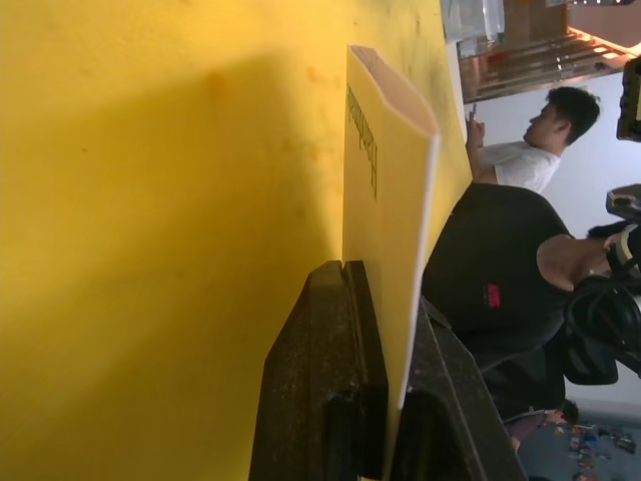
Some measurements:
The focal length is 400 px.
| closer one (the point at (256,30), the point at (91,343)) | the point at (91,343) |
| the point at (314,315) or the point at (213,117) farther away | the point at (213,117) |
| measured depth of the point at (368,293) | 72 mm |
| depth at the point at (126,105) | 74 mm |
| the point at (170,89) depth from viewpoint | 81 mm |
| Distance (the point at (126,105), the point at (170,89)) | 11 mm |
